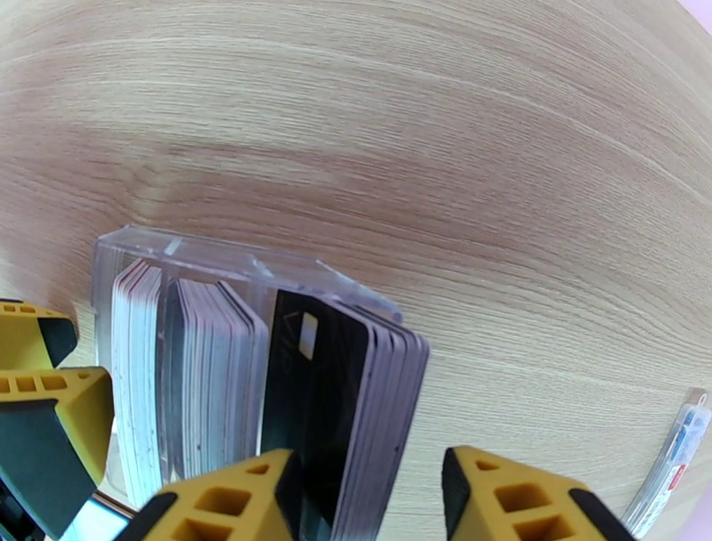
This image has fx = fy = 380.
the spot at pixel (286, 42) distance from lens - 13.5 centimeters
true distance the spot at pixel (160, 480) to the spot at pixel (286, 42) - 17.8 centimeters
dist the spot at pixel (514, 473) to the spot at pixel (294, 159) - 13.2 centimeters
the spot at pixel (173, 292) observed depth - 9.7 centimeters
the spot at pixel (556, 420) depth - 17.0 centimeters
